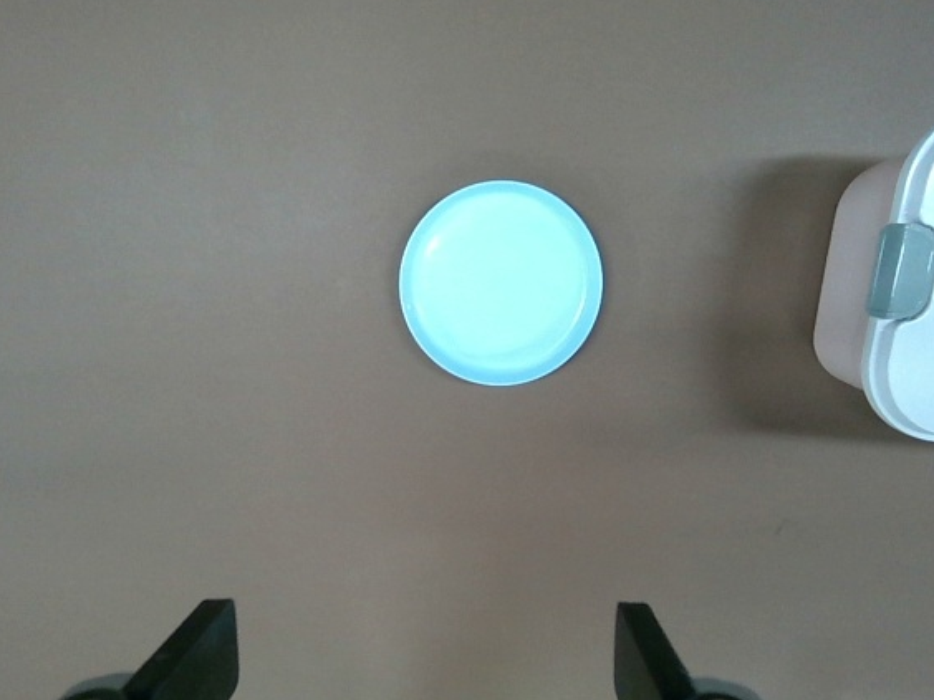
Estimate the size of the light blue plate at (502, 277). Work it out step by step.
Actual size: about 18.5 cm
Edges: (500, 181), (500, 384)
Size in the image = 384 - 181 = 203 px
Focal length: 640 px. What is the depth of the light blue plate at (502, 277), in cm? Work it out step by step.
Distance from the camera = focal length * actual size / size in the image = 640 * 18.5 / 203 = 58.3 cm
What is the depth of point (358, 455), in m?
0.65
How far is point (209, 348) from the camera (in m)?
0.63
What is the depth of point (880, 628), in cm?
66.3
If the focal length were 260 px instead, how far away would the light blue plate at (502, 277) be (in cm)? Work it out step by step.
Distance from the camera = focal length * actual size / size in the image = 260 * 18.5 / 203 = 23.7 cm
